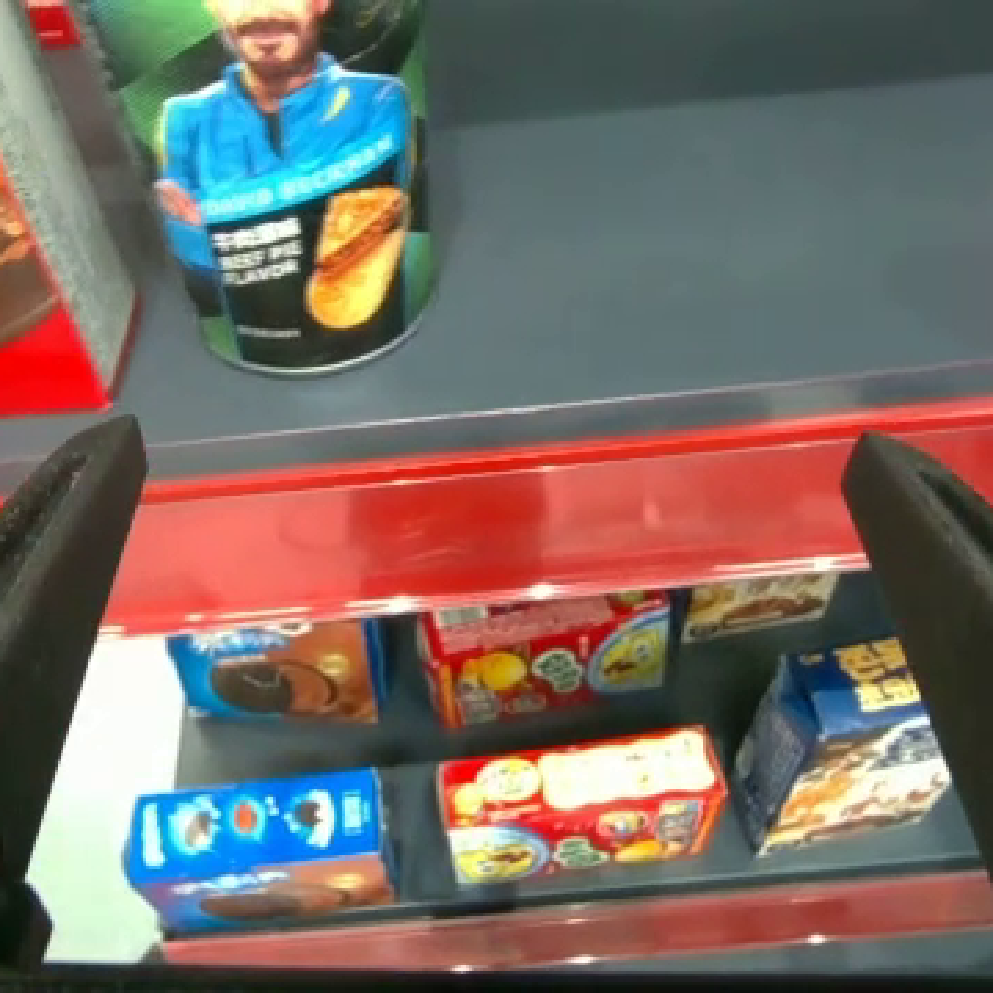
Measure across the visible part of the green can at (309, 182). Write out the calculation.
True size ~ 6.0 cm
Endpoints: (159, 188), (426, 179)
Size in pixels = sqrt((426 - 159)**2 + (188 - 179)**2) = 267 px
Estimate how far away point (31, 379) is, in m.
0.221
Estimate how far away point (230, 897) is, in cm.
49.2
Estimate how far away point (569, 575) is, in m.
0.225
